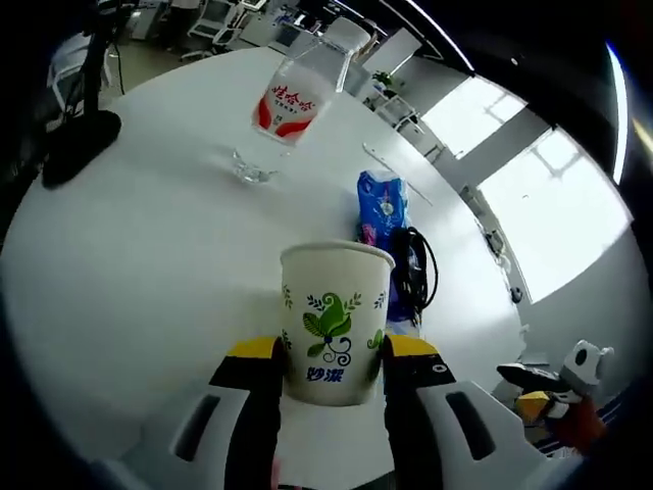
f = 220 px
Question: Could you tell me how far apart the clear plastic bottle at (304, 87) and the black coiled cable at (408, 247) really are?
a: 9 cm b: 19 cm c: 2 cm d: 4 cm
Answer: b: 19 cm

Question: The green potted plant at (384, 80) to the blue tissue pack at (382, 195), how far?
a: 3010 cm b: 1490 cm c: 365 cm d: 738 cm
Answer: c: 365 cm

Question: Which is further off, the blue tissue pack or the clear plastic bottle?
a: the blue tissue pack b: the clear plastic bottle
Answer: a: the blue tissue pack

